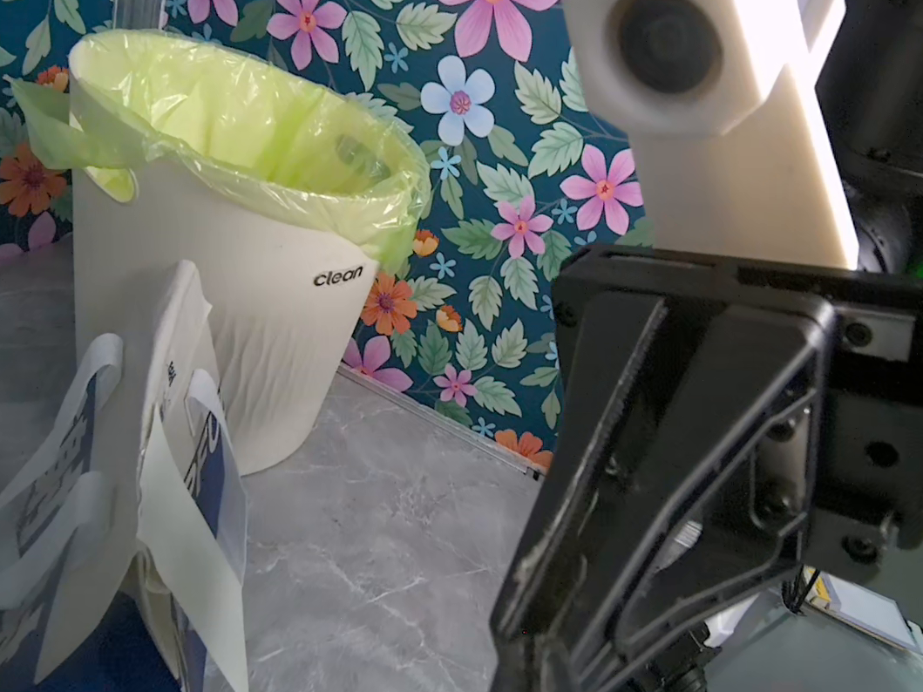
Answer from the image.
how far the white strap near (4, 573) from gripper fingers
323 millimeters
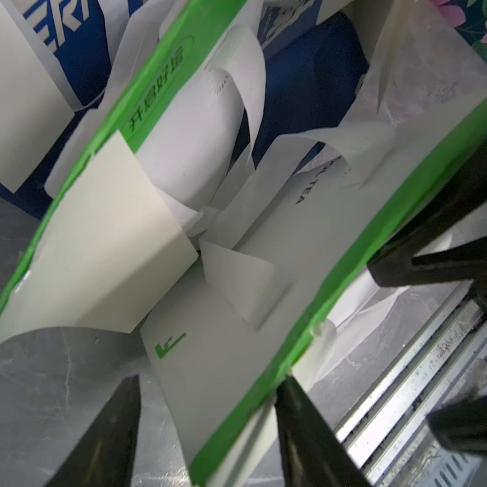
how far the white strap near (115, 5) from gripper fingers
257 millimeters
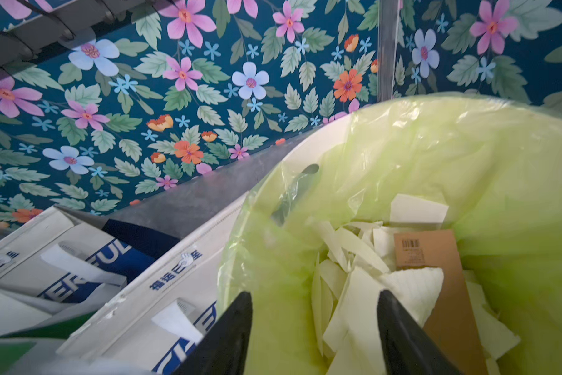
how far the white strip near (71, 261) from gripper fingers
416 millimeters
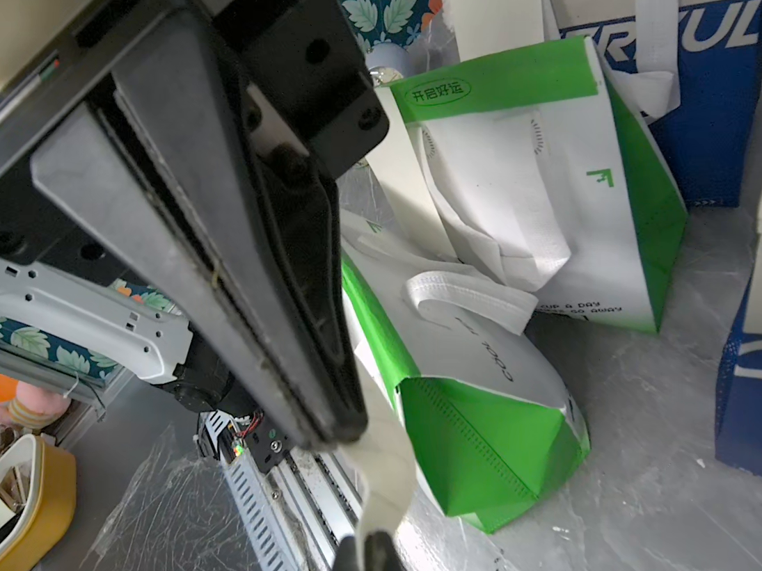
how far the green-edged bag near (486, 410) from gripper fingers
233 millimeters
